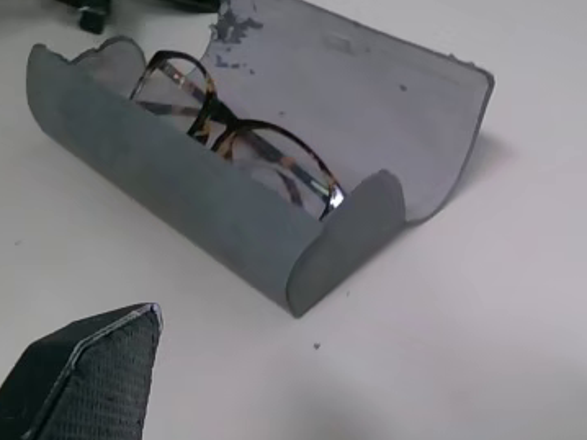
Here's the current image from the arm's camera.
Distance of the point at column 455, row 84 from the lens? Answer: 24.9 cm
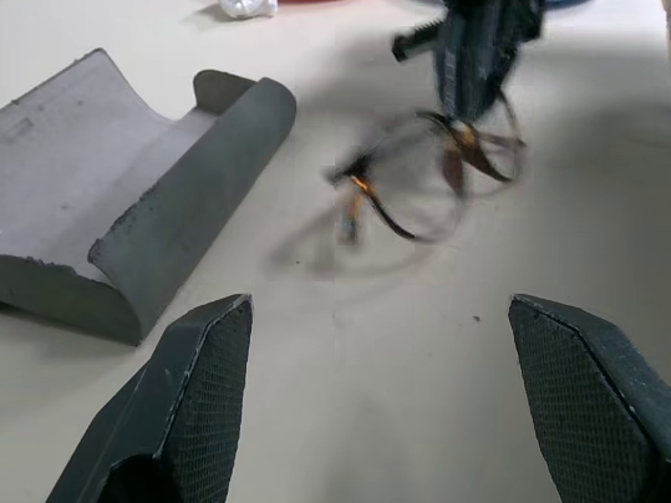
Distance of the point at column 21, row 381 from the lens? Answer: 15.8 cm
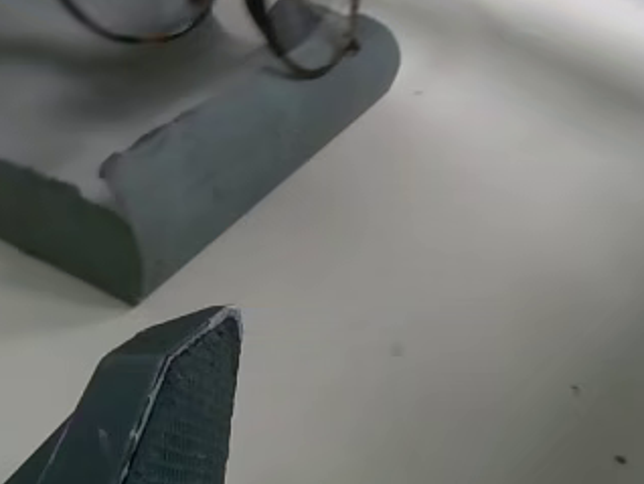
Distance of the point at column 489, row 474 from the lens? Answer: 18.0 cm
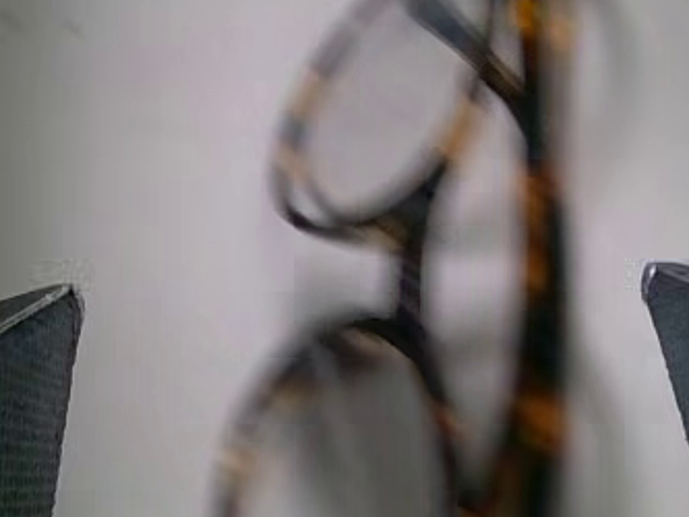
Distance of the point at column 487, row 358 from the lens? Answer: 12.9 cm
